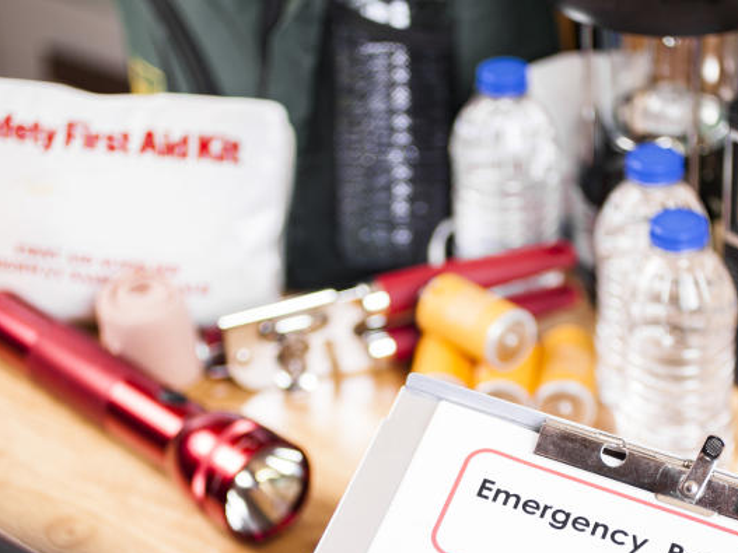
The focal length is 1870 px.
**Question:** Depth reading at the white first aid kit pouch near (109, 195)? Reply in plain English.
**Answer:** 979 millimeters from the camera.

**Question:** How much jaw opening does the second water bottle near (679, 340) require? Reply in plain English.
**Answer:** 52 millimeters

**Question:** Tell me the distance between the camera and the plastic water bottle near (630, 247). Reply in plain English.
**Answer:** Around 962 millimeters.

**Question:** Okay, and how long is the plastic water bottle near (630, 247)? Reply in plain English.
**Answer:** 133 millimeters, roughly.

